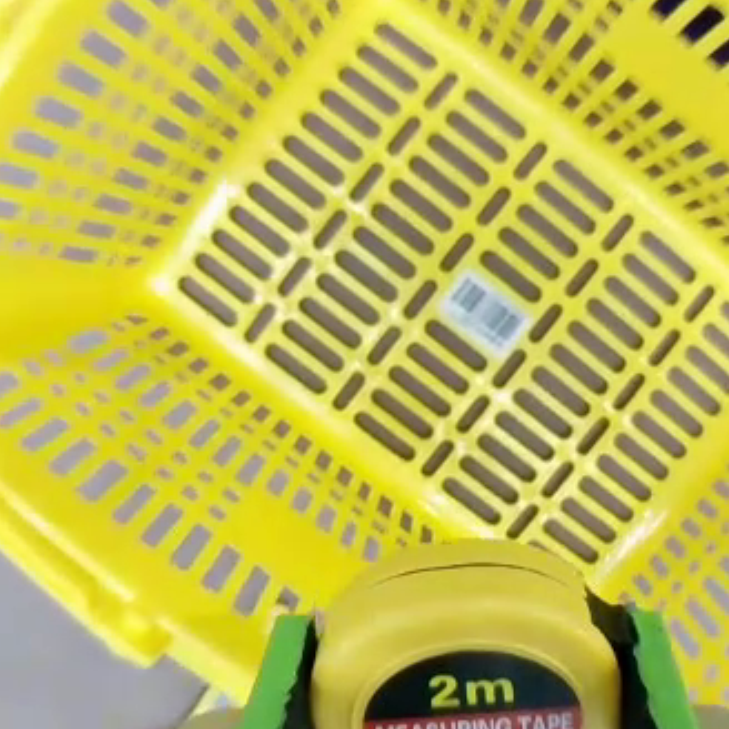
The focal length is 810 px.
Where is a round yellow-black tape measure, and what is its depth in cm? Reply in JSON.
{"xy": [465, 685], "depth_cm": 12.2}
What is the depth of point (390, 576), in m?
0.13
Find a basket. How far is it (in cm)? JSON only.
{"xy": [356, 205], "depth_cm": 36.5}
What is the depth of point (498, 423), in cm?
38.9
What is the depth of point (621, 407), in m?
0.39
